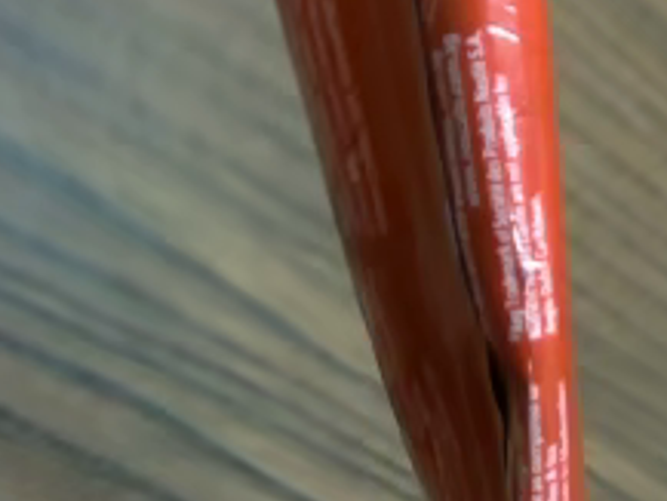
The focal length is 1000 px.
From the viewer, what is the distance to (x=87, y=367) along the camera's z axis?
0.468ft

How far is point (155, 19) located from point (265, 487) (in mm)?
71

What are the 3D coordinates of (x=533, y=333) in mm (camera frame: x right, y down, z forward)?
(16, 7, 78)

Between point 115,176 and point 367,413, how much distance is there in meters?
0.056

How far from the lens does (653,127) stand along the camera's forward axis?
237 mm

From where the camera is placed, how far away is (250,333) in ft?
0.520

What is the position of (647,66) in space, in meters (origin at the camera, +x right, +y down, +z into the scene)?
(0.077, -0.046, 0.238)

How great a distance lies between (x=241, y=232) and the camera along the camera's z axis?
0.160 metres

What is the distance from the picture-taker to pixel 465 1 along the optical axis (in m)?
0.072

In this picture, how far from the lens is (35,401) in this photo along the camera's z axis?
13.8 centimetres

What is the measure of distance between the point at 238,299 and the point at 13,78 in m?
0.043

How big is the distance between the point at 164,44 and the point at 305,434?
6.3 cm

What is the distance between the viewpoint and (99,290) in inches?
5.72

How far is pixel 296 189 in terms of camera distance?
0.167 meters

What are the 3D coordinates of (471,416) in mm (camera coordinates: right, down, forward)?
(12, 14, 84)

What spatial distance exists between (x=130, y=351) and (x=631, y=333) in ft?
0.397

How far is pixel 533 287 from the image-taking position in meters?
0.078
